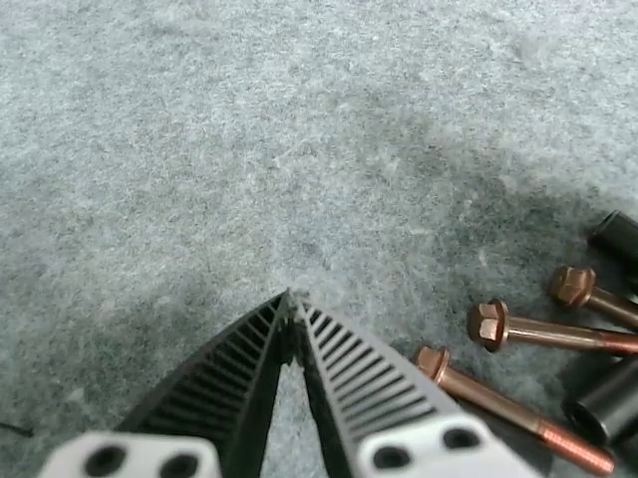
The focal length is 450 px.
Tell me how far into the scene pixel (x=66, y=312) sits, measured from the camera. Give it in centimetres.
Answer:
Depth: 17.6 cm.
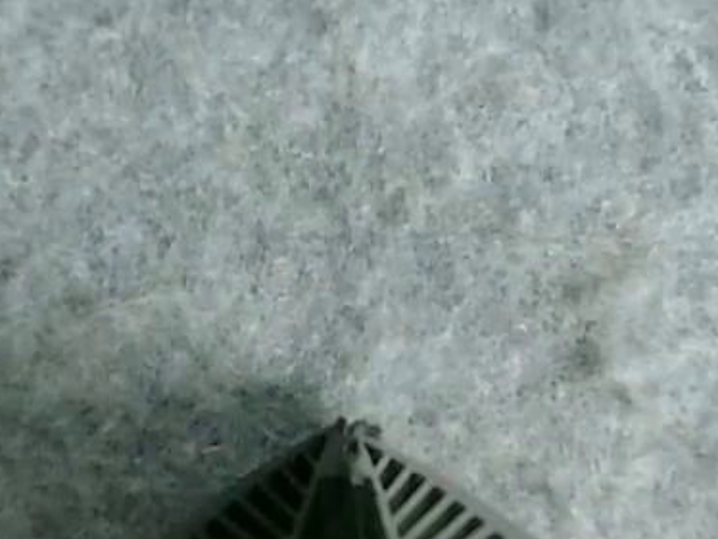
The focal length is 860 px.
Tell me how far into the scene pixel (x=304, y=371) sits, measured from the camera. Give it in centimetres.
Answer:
Depth: 13.5 cm.
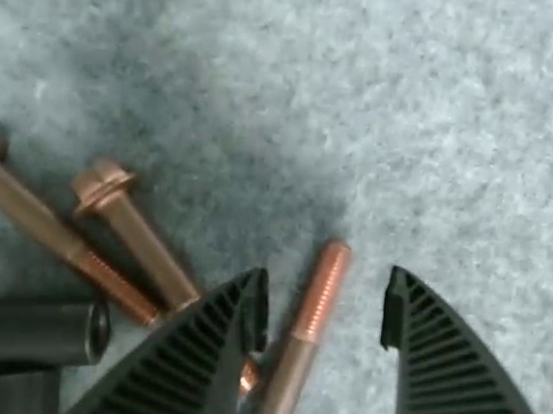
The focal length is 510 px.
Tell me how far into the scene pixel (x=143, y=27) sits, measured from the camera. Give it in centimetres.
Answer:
Depth: 15.8 cm.
